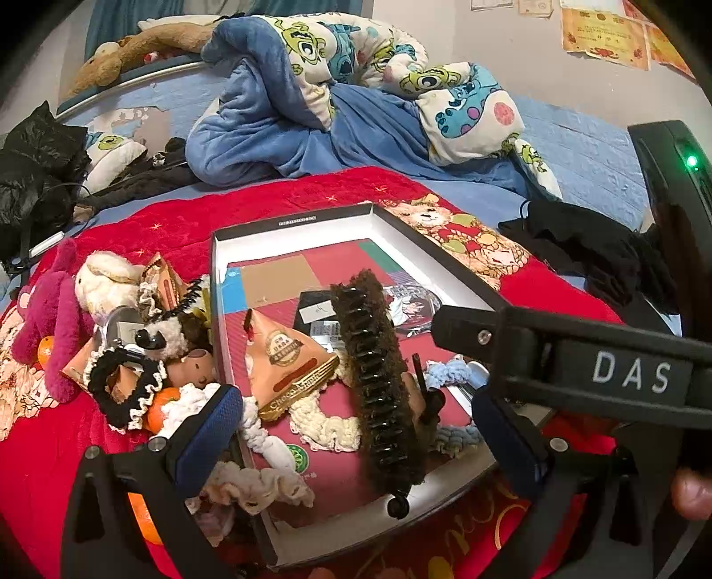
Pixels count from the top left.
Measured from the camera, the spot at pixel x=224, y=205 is 439 millimetres away.
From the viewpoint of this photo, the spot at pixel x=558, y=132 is 616 millimetres away.
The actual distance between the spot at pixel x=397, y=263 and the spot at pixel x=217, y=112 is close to 724 millimetres.
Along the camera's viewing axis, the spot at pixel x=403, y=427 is 113 millimetres out.
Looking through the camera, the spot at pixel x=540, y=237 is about 410 millimetres away.
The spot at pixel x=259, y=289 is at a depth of 246 millimetres.
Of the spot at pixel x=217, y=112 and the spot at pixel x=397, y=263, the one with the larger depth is the spot at pixel x=217, y=112.
